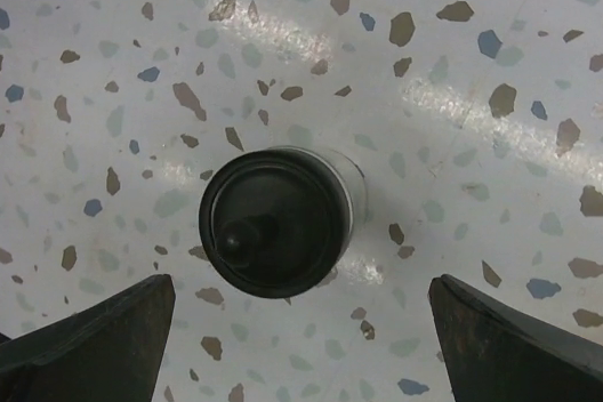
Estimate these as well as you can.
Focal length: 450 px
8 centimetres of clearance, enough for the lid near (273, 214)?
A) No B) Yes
B
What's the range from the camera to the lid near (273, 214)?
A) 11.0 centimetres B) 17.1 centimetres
B
